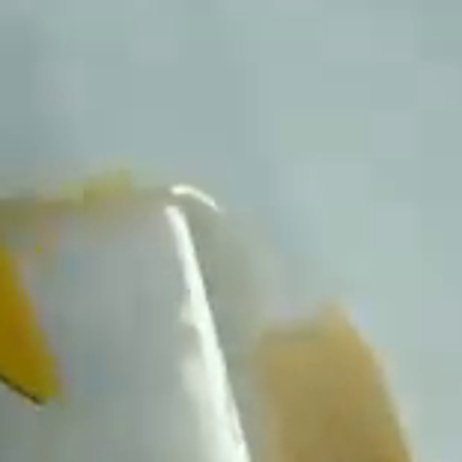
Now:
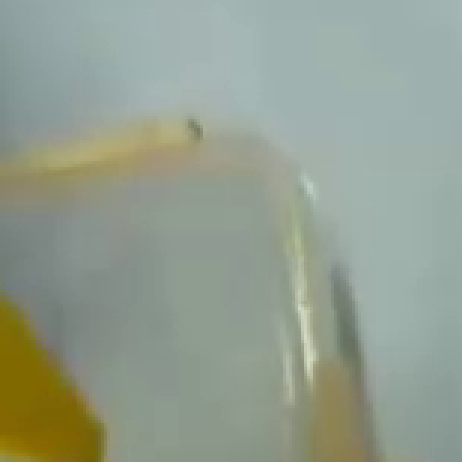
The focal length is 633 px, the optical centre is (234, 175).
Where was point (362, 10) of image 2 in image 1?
[246, 97]
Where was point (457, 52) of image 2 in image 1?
[330, 126]
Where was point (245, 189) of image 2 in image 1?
[157, 251]
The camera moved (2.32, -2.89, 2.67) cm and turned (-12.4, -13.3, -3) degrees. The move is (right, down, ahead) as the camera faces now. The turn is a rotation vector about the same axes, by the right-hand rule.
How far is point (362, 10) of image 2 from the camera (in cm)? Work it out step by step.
Match in image 1: (246, 97)
Lens distortion: too large to triangulate
Depth by eye ≈ 23.3 cm
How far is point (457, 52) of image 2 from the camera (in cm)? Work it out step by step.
Match in image 1: (330, 126)
Lens distortion: too large to triangulate
Depth by eye ≈ 21.7 cm
